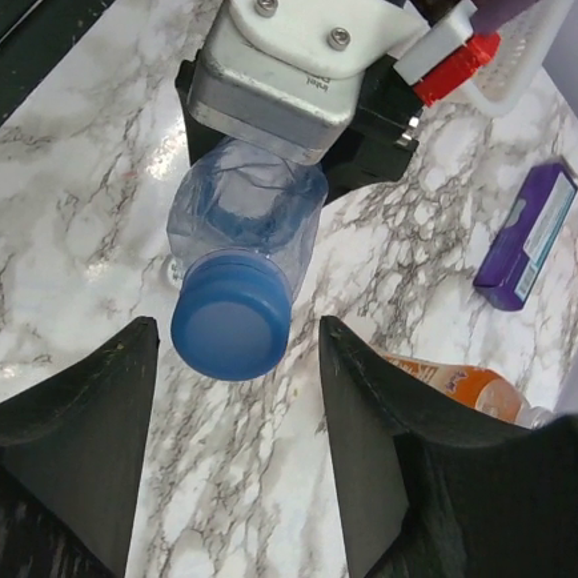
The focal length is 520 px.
### Which side of the photo, top or bottom, should a crop start from so that the blue cap at [232, 312] disappears before the bottle at [244, 217]?
(A) bottom
(B) top
(A) bottom

### If the photo were read like a map with north at the top, which of the bottle at [244, 217] or the blue cap at [232, 312] would be further north?
(A) the bottle
(B) the blue cap
(A) the bottle

